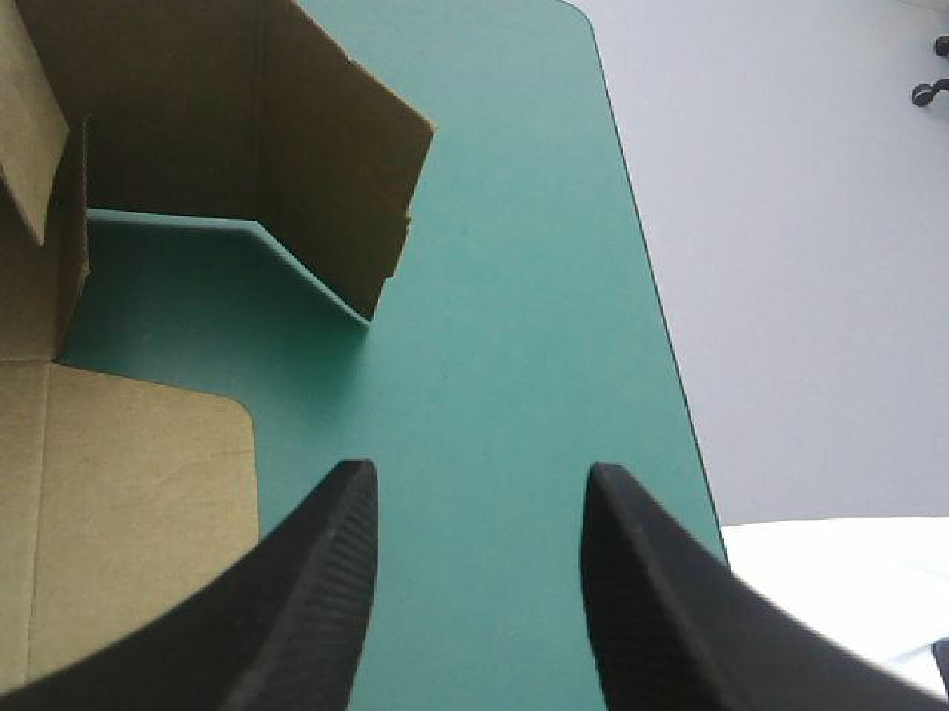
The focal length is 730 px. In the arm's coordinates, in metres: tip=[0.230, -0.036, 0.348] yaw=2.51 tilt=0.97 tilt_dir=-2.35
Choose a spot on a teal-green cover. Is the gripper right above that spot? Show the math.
Teal-green cover: at (512, 363)
Going straight down, the gripper lands at: (348, 696)
Offset right in the image: about 0.075 m
Offset up in the image: about 0.177 m
Image right, in the arm's axes = (cos(yaw), sin(yaw)) = (cos(2.51), sin(2.51)) = (-0.807, 0.590)
Image up, in the arm's axes = (-sin(yaw), cos(yaw)) = (-0.590, -0.807)
Move = offset right * image right + offset up * image up = 0.075 * (-0.807, 0.590) + 0.177 * (-0.590, -0.807) = (-0.165, -0.099) m
Goal = tip + move = (0.230, -0.036) + (-0.165, -0.099) = (0.065, -0.135) m
Distance to move = sqrt((-0.165)^2 + (-0.099)^2) = 0.192 m
Lined up (within 0.02 m)? 0.192 >= 0.02, so no
